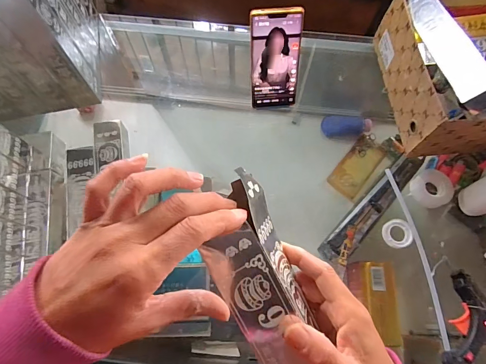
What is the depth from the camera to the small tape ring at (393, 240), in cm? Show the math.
Edge pixels: (381, 234), (412, 234)
True size across the line of sight ≈ 4.7 cm
Size in pixels = 412 − 381 = 31 px
Focal length ≈ 330 px
Distance from the camera = focal length × true size ÷ size in pixels = 330 × 4.7 ÷ 31 = 50.0 cm
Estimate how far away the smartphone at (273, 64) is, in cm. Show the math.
Edge pixels: (276, 8), (279, 106)
True size across the line of sight ≈ 15.1 cm
Size in pixels = √((279 − 276)² + (106 − 8)²) = 98 px
Distance from the camera = focal length × true size ÷ size in pixels = 330 × 15.1 ÷ 98 = 50.8 cm
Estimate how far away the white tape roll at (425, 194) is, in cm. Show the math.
Edge pixels: (409, 188), (454, 188)
True size across the line of sight ≈ 7.1 cm
Size in pixels = 454 − 409 = 45 px
Distance from the camera = focal length × true size ÷ size in pixels = 330 × 7.1 ÷ 45 = 52.1 cm
